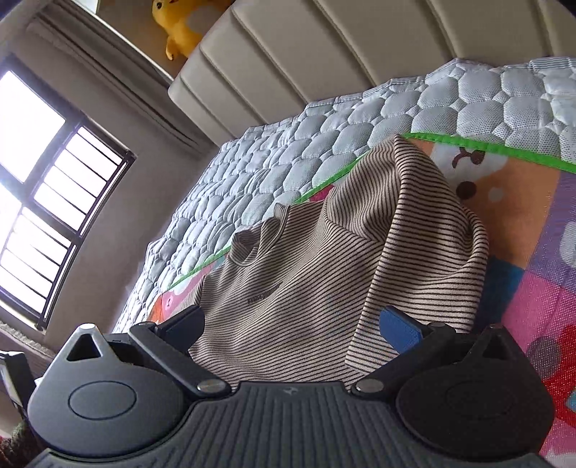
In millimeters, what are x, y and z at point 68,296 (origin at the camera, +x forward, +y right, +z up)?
(1249, -1405, -335)

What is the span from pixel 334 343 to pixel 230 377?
12.8 cm

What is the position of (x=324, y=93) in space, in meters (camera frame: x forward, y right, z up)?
(0.536, 0.077, 0.338)

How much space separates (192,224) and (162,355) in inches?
26.74

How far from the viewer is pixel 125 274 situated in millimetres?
1470

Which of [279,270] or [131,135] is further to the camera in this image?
[131,135]

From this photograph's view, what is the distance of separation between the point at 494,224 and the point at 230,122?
830 millimetres

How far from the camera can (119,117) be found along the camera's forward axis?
52.56 inches

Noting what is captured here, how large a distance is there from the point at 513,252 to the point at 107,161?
192.7cm

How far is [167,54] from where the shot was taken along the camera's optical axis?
75.8 centimetres

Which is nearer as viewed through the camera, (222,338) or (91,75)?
(222,338)

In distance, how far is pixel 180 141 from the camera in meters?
1.59

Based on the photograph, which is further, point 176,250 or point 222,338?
point 176,250

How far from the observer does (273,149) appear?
0.60 m

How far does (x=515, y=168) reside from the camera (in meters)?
0.17

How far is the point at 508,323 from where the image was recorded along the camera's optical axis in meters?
0.13

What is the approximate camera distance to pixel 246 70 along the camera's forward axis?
576 millimetres

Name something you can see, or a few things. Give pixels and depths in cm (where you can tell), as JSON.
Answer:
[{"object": "yellow plush toy", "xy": [179, 25], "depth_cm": 67.0}, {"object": "colourful play mat", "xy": [532, 252]}, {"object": "striped shirt", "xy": [306, 288], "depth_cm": 27.0}, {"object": "small dark label", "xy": [264, 293], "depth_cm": 32.7}, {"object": "padded beige headboard", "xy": [360, 54], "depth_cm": 40.1}, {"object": "barred window", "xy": [43, 223]}]
